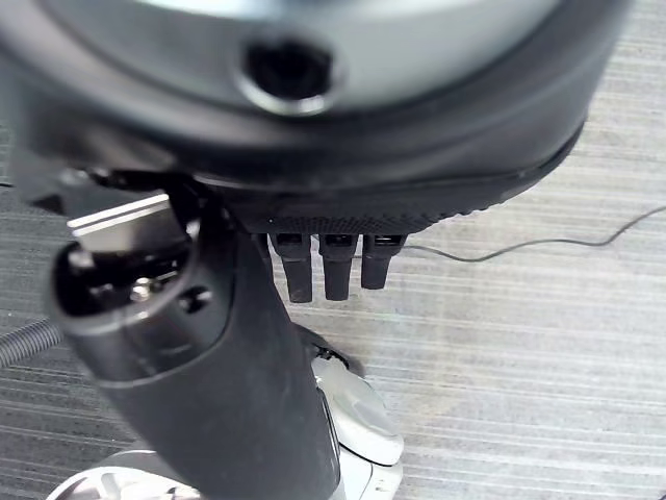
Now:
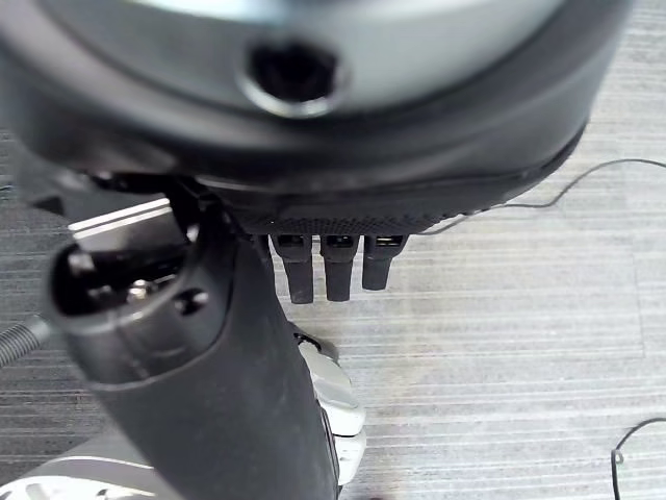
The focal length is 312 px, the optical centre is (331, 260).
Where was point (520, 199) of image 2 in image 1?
[572, 235]
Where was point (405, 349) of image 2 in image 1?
[434, 377]
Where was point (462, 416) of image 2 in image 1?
[488, 455]
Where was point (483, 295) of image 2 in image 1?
[523, 331]
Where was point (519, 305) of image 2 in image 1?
[561, 346]
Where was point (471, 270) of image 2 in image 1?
[513, 303]
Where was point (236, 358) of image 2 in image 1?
on the gripper
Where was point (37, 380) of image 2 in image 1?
[74, 362]
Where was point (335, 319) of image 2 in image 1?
[365, 337]
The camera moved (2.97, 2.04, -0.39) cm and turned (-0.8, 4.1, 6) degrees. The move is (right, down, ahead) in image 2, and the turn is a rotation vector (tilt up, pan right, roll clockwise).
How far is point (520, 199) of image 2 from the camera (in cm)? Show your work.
Same point in image 1: (572, 235)
Lens distortion: small
Without the rotation = (572, 235) rotated by (0.8, -4.1, -6) degrees = (535, 209)
Disparity in x = 535 - 520 = 15 px
Pixels from centre = 535 - 331 = 204 px
Depth = (focal length · move right - pixels from centre · move ahead) / disparity = (312 · 2.97 - 204 · (-0.39)) / 15 = (926.64 - (-79.56)) / 15 = 1006.2 / 15 = 67.1 cm
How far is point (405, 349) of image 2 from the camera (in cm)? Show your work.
Same point in image 1: (434, 377)
Lens distortion: small
Without the rotation = (434, 377) rotated by (0.8, -4.1, -6) degrees = (420, 360)
Disparity in x = 420 - 405 = 15 px
Pixels from centre = 420 - 331 = 89 px
Depth = (focal length · move right - pixels from centre · move ahead) / disparity = (312 · 2.97 - 89 · (-0.39)) / 15 = (926.64 - (-34.71)) / 15 = 961.35 / 15 = 64.1 cm
